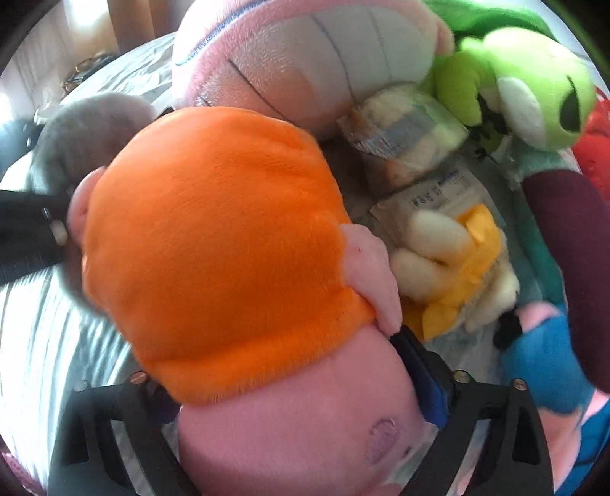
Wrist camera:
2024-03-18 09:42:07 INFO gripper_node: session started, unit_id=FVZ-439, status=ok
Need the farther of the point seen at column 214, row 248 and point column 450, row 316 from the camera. Point column 450, row 316 is farther.
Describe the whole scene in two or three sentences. A pile of colourful soft toys fills the view, with a big pink and orange one in front between the dark jaws of a gripper. Around it are a large pink and white plush, a bright green one, a grey one and some smaller items, a few of them in clear plastic bags. Shiny, pale, rumpled fabric shows on the left.
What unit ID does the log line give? The unit ID in the log line is FVZ-439.
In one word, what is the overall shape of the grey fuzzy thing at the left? Round
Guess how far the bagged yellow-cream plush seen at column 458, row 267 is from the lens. 91 millimeters from the camera.
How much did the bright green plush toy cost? Can't tell from the photo.
